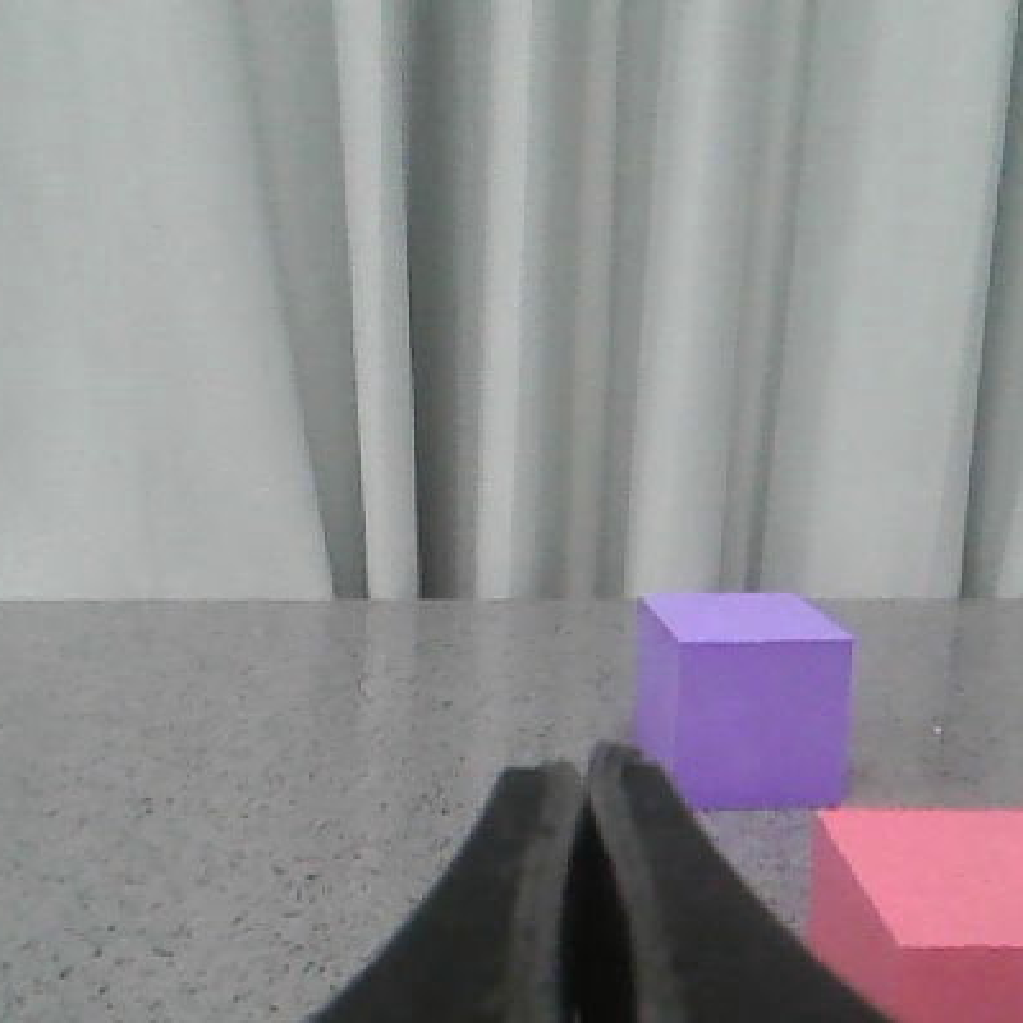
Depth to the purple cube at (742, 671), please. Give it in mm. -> 416 mm
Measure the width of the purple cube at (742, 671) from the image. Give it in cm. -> 7.9 cm
